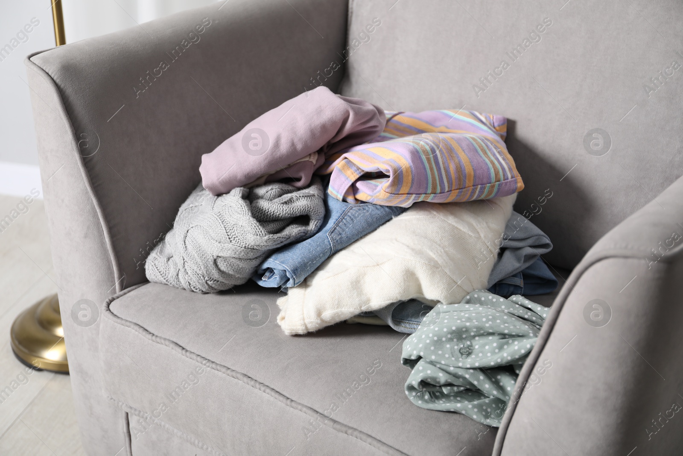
Where along the depth axis is the pile of clothes, counting from the camera? -> Approximately 113.1 cm
